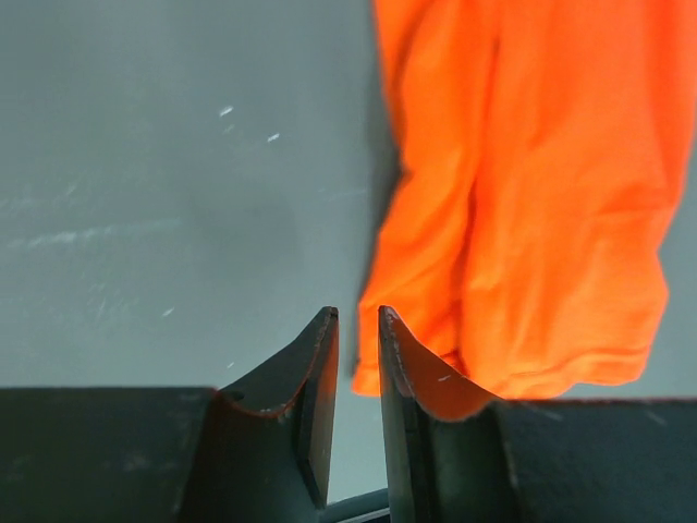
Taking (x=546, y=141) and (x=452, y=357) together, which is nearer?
(x=546, y=141)

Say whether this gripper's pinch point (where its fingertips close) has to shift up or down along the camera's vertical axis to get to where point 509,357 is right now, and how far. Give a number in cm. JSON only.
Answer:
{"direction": "down", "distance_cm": 2.8}

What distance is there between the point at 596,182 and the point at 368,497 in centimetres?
22.2

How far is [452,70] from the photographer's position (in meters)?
0.171

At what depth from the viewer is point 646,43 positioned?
0.194 metres

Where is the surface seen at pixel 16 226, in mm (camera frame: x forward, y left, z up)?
(168, 135, 14)

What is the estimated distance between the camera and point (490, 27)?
0.562 feet

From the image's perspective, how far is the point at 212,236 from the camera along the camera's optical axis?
0.187 meters

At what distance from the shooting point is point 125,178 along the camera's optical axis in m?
0.171

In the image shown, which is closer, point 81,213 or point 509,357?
point 81,213

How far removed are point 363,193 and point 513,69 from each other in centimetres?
8.3

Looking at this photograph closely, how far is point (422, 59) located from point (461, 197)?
0.060 m

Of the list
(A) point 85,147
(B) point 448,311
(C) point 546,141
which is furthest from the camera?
(B) point 448,311

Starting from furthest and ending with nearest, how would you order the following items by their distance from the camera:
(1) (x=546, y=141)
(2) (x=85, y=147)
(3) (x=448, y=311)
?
(3) (x=448, y=311)
(1) (x=546, y=141)
(2) (x=85, y=147)

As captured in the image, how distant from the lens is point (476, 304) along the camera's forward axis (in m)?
0.199

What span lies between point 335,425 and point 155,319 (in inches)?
4.41

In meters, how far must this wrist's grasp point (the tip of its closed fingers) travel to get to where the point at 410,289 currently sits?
0.066

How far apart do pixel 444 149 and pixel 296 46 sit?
73 mm

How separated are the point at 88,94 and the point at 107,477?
0.171 meters

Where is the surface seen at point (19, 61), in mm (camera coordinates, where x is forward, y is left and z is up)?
(150, 120, 72)

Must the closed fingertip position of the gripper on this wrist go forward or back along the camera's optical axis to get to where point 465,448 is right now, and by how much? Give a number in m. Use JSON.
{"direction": "back", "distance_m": 0.111}

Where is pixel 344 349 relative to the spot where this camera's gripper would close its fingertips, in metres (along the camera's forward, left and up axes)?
(0.072, 0.006, -0.026)

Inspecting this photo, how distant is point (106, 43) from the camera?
15.4 cm

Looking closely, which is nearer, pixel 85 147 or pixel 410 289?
pixel 85 147

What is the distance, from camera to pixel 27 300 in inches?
7.02

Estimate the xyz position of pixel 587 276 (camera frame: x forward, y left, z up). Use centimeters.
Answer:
(22.8, -12.6, -0.8)

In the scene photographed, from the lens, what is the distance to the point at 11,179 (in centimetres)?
16.2
